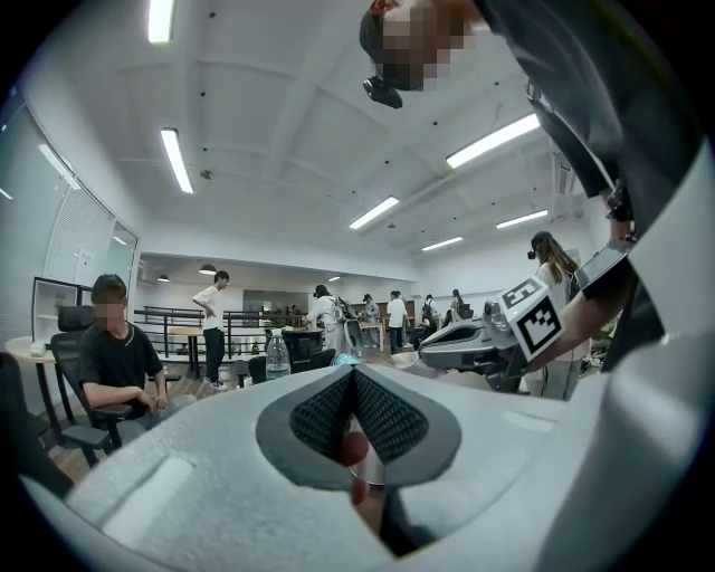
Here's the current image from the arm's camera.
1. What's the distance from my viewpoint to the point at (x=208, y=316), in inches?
The point at (x=208, y=316) sits about 74.5 inches away.
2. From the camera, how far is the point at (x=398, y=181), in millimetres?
It's roughly 3057 millimetres from the lens.
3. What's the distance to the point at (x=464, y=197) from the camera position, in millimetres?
I'd estimate 3158 millimetres.
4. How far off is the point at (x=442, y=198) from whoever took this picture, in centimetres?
Estimated at 331.0 centimetres.
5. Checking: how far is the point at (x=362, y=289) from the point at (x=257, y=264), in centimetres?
Around 344.5 centimetres.
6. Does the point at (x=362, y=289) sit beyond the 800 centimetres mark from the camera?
no
